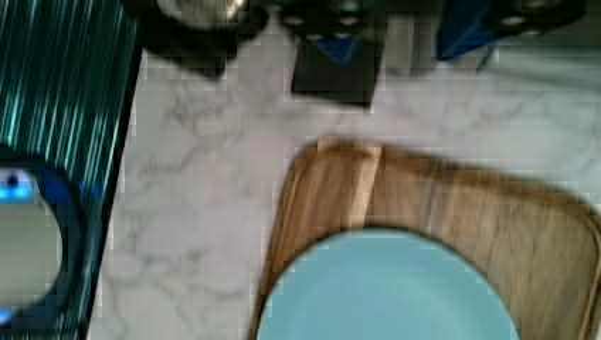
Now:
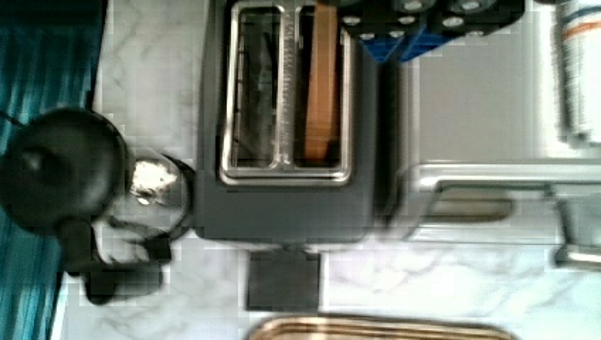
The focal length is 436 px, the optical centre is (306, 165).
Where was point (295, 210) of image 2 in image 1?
out of view
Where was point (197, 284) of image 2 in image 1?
[259, 93]
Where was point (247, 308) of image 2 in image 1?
[292, 92]
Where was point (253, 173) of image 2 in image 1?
out of view
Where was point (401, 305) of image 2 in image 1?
[465, 147]
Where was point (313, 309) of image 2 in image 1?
[361, 103]
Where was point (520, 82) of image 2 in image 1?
out of view
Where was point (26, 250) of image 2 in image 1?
[110, 39]
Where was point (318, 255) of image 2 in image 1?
[377, 48]
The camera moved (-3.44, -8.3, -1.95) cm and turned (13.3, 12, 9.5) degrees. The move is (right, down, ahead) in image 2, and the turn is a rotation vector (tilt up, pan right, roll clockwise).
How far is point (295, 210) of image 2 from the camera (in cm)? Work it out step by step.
Same point in image 1: out of view, so can't triangulate
Depth ~ 31.6 cm
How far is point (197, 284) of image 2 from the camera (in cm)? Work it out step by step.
Same point in image 1: (259, 93)
Lens distortion: small
Without the rotation = (259, 93) rotated by (-13.3, -12, -9.5) degrees = (161, 211)
Shift in y = 211 - 284 = -73 px
Pixels from centre = 211 - 165 = 46 px
Depth = (focal length * move down - pixels from centre * move ahead) / shift = (436 * (-8.3) - 46 * (-1.95)) / (-73) = (-3618.8 - (-89.7)) / (-73) = -3529.1 / (-73) = 48.3 cm
